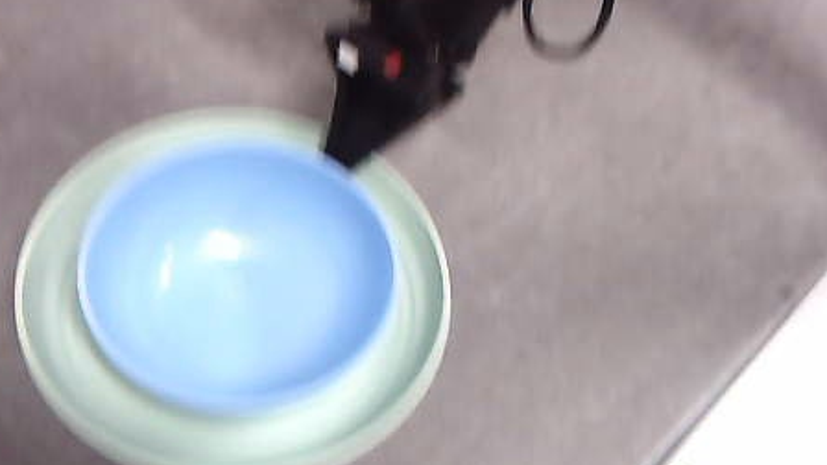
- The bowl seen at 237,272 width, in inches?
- The bowl seen at 237,272: about 5.7 in.
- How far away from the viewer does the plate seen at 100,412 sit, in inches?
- The camera is 14.6 in from the plate seen at 100,412.
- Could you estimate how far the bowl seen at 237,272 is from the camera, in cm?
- Its depth is about 42.6 cm.
